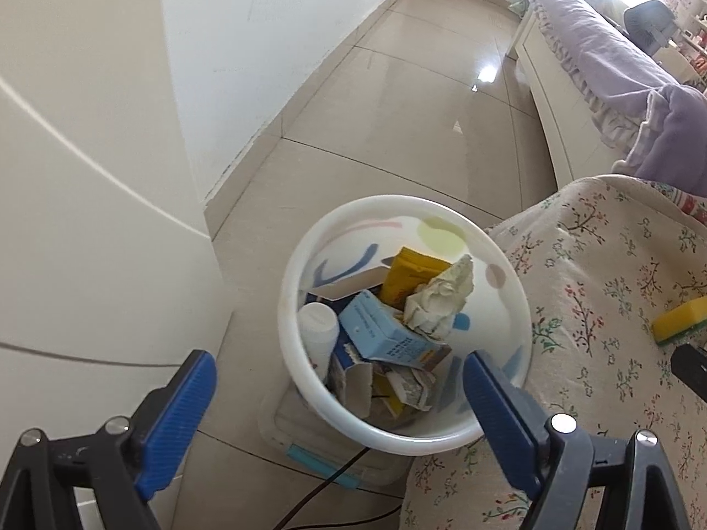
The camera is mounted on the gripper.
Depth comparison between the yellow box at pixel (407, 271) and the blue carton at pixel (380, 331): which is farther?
The yellow box

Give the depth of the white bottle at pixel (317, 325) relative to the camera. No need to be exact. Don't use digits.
Twenty-six centimetres

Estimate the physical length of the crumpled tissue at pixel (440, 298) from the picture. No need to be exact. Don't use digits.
Seven centimetres

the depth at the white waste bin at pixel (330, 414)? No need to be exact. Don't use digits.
Eighteen centimetres

